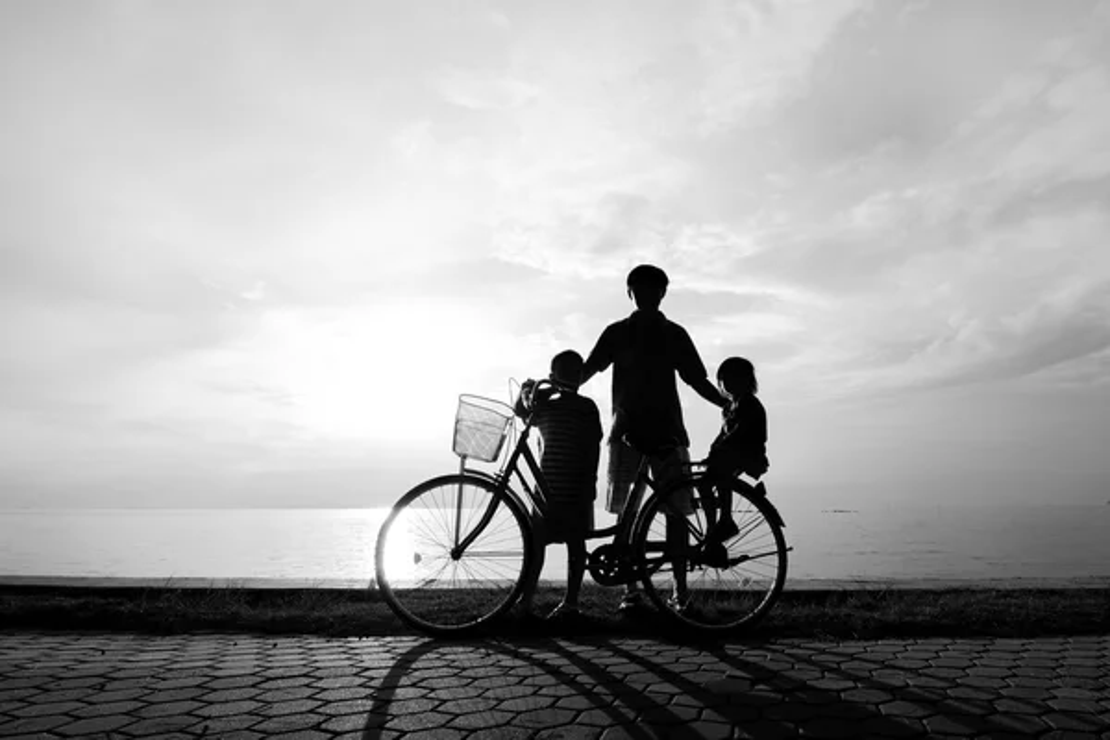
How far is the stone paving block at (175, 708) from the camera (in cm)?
293.0
